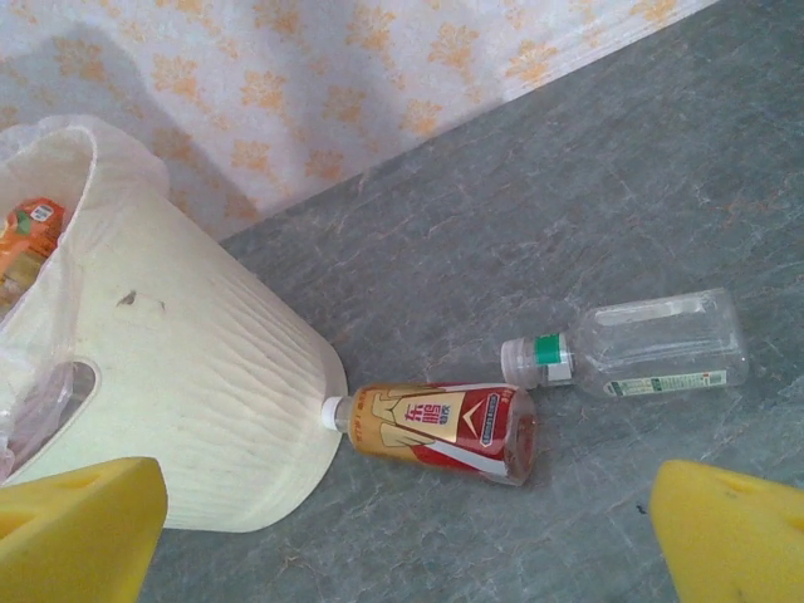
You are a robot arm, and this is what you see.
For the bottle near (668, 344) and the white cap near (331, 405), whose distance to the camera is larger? white cap
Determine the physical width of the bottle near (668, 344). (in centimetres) 6.4
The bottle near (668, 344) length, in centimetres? 15.9
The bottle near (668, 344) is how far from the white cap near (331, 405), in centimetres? 27.6
